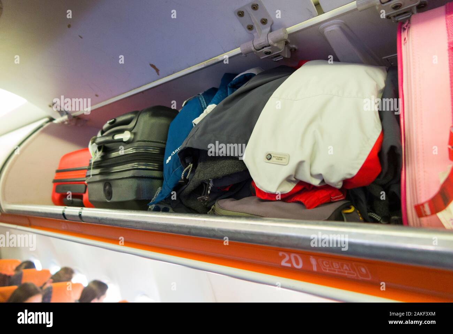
In this image, the depth of the grey jacket at <234, 114> is roughly eighty-three centimetres.
The camera is separated from the white jacket at <315, 127> by seventy-one centimetres.
The distance from the black hard-shell suitcase at <129, 159> to the white jacket at <315, 127> is sixty-six centimetres.
